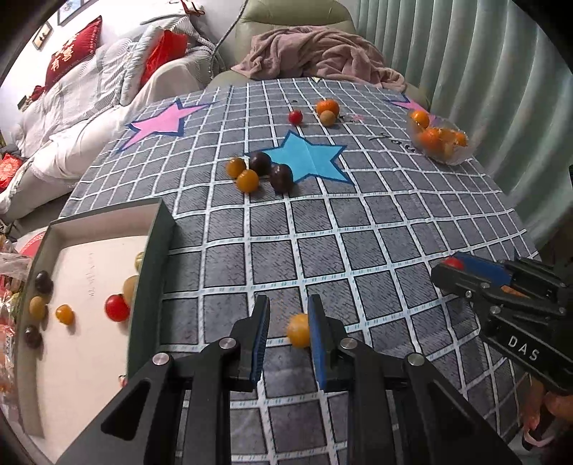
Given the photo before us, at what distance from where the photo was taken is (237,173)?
0.22 metres

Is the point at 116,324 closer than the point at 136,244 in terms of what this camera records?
Yes

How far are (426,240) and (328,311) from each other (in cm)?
12.5

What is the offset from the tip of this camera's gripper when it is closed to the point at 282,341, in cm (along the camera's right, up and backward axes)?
(-0.4, -3.2, -1.1)

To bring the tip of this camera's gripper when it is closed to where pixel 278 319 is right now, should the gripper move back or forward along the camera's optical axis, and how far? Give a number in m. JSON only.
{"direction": "forward", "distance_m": 0.019}

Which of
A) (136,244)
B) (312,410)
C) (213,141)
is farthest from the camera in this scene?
(213,141)

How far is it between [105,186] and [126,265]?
0.589 ft

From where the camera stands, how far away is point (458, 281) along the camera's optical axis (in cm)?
11.5

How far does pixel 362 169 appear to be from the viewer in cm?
24.7

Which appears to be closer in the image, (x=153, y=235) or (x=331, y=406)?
(x=331, y=406)

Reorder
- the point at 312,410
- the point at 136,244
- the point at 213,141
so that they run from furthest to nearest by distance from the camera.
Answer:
1. the point at 213,141
2. the point at 136,244
3. the point at 312,410

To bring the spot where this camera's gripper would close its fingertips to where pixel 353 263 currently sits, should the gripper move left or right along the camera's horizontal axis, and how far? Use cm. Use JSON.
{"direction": "right", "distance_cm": 5.3}

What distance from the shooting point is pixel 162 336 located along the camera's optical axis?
13.8 centimetres

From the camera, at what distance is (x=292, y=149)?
266 millimetres

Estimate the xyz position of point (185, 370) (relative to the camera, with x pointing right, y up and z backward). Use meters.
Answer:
(-0.035, -0.043, -0.060)

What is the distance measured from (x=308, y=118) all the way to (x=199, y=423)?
1.269 feet

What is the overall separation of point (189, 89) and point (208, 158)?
70.4 centimetres

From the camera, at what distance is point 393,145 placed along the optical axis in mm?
287

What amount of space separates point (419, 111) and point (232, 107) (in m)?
0.34

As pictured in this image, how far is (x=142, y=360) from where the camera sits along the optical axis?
0.11m

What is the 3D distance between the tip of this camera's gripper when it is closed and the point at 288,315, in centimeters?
2.6

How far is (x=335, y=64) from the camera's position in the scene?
669 millimetres

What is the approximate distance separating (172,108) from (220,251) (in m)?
0.45

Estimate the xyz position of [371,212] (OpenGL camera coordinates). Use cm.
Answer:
(8.2, 3.2, -20.8)

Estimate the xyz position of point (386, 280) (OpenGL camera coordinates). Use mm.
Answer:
(79, -30, -167)

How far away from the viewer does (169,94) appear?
63.4 cm

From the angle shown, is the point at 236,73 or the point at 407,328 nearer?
the point at 407,328
